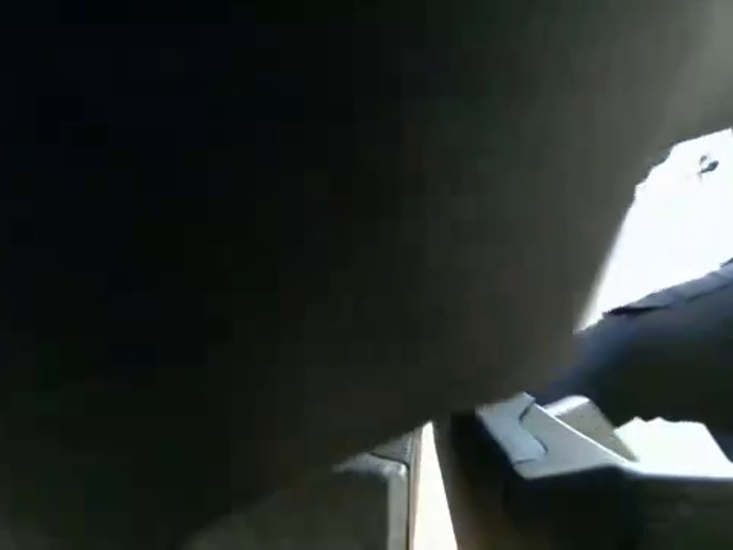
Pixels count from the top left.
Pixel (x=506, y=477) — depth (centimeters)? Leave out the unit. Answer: 5.9
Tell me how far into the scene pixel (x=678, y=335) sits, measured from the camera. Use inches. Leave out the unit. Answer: 16.7
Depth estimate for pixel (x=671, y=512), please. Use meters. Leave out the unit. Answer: 0.034
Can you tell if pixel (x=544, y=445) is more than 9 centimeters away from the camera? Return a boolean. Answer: false
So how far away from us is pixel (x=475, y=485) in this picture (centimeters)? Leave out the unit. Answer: 7.0
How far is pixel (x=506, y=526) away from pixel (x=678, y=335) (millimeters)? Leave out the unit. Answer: 446
